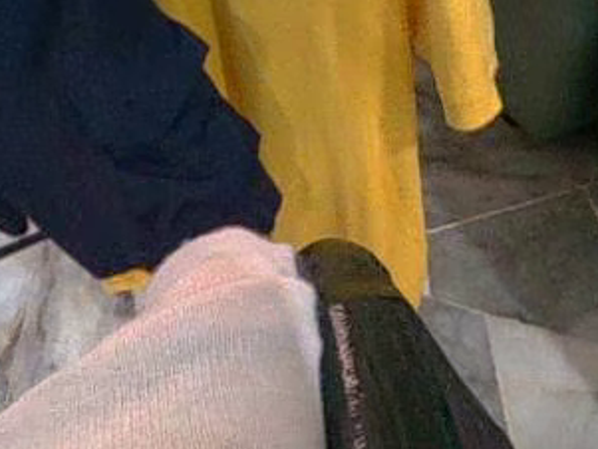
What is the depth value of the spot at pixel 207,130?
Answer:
0.513 m.
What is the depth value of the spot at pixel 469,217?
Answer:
1.041 m.
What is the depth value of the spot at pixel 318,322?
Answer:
0.073 m.
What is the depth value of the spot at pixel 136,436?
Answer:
0.060 m.
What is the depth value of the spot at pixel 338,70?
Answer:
0.553 m.
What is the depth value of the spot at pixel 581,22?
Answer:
0.876 m.
